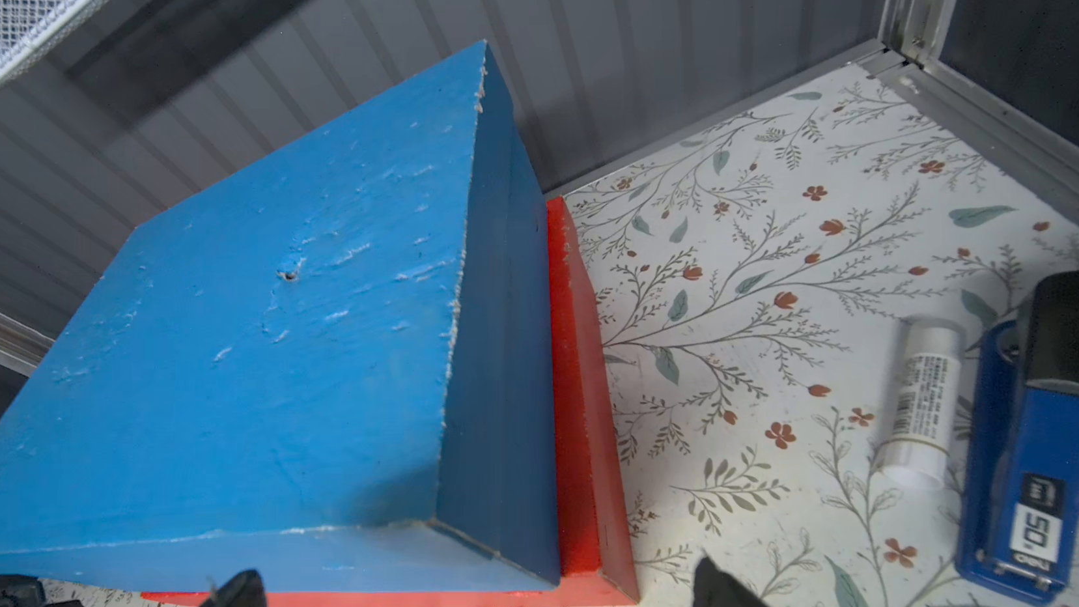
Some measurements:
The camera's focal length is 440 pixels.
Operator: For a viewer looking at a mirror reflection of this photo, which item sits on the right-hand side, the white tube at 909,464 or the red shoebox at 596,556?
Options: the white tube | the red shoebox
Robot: the red shoebox
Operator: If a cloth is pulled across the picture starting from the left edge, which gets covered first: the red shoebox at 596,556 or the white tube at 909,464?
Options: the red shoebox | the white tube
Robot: the red shoebox
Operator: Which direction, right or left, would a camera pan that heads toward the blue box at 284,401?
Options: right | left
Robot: left
